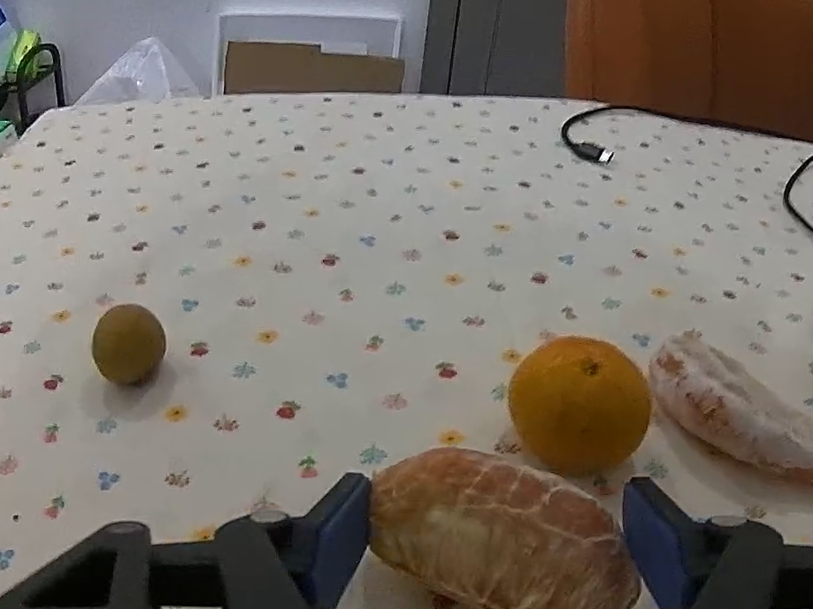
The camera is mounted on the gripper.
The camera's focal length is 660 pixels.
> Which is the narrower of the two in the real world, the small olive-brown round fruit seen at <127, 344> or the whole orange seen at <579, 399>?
The small olive-brown round fruit.
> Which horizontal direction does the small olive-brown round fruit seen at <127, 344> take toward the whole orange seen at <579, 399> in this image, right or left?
Right.
